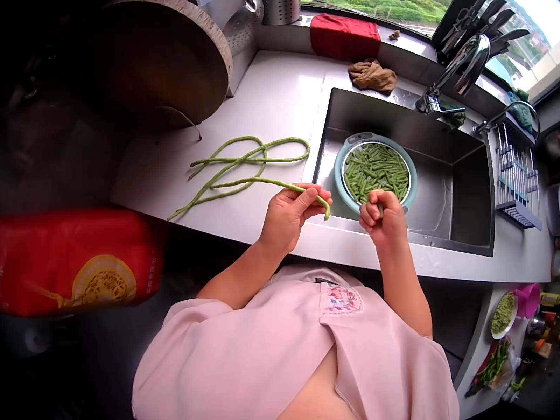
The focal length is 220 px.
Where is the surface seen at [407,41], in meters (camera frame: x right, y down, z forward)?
(0.458, -0.648, 0.515)

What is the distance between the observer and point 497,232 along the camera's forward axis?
0.386 metres

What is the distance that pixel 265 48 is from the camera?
1.728 ft

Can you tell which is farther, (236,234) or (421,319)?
(236,234)

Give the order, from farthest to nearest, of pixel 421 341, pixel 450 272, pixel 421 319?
pixel 450 272, pixel 421 319, pixel 421 341

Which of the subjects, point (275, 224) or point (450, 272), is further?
point (450, 272)

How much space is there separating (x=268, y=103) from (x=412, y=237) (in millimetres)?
482

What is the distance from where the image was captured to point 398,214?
30.6 cm

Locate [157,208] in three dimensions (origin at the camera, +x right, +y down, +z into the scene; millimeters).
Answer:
(-315, -4, 487)

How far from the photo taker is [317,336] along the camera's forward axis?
8.15 inches

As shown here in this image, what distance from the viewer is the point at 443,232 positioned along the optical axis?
23.23 inches

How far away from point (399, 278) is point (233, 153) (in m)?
0.426

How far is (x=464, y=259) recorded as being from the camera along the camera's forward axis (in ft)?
1.285

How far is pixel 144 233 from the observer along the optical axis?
0.506m

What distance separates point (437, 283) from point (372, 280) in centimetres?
58.8

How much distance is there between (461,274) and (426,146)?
1.767 ft

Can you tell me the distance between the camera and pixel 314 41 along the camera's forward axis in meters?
0.470

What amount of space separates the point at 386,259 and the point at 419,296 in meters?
0.099

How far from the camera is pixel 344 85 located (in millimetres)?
510

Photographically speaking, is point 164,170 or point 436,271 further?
point 164,170

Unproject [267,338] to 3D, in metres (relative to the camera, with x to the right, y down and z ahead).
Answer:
(-0.017, 0.141, 0.207)

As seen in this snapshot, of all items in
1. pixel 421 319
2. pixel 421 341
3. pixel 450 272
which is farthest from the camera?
pixel 450 272

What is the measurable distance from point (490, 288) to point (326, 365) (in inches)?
27.38
